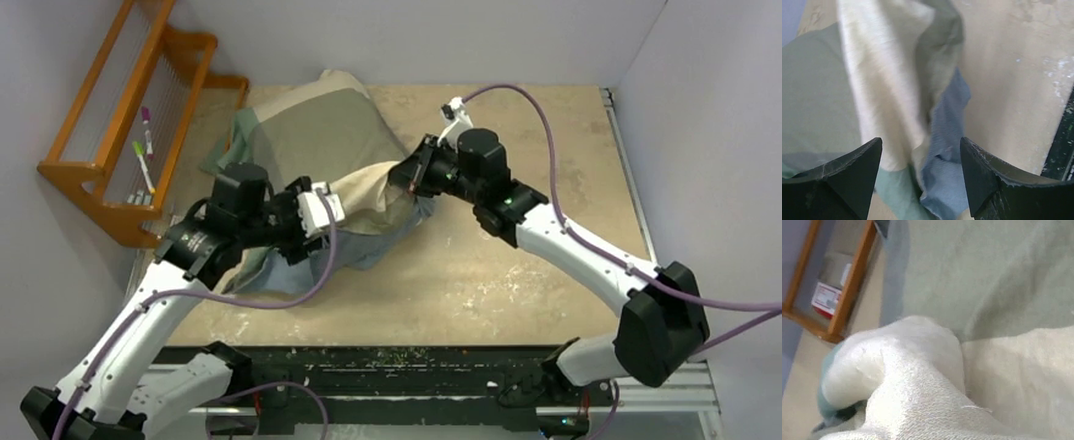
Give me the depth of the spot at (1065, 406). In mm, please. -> 246 millimetres
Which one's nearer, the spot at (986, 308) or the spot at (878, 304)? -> the spot at (986, 308)
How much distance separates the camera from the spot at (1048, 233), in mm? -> 289 millimetres
